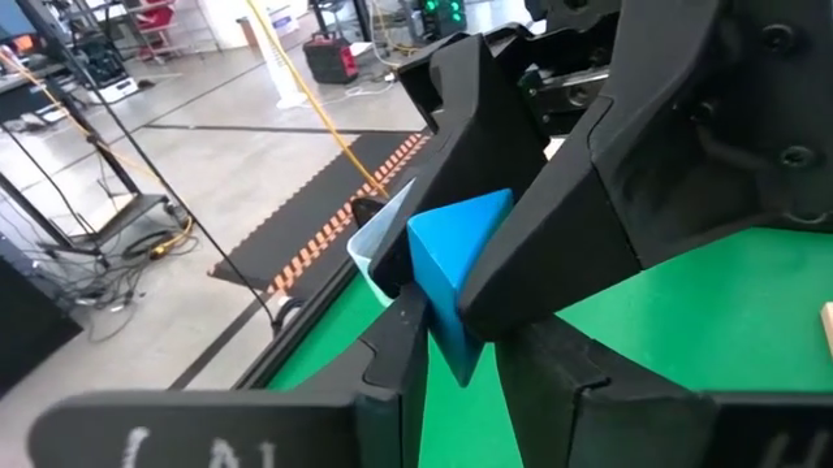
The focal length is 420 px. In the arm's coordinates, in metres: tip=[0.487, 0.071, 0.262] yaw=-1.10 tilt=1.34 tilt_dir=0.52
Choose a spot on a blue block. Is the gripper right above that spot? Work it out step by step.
Blue block: at (454, 265)
Where the gripper would land: (458, 311)
Offset right in the image ≈ 0.003 m
Offset up in the image ≈ -0.010 m, ignoring height (the point only appears above the landing spot because of the viewpoint)
Image right, in the arm's axes = (cos(yaw), sin(yaw)) = (cos(-1.10), sin(-1.10)) = (0.454, -0.891)
Image up, in the arm's axes = (-sin(yaw), cos(yaw)) = (0.891, 0.454)
Move = offset right · image right + offset up · image up = 0.003 · (0.454, -0.891) + (-0.010) · (0.891, 0.454) = (-0.008, -0.007) m
Target = tip + move = (0.487, 0.071) + (-0.008, -0.007) = (0.479, 0.064) m
Distance to move = √((-0.008)² + (-0.007)²) = 0.011 m
Lined up (within 0.02 m)? 0.011 < 0.02, so yes
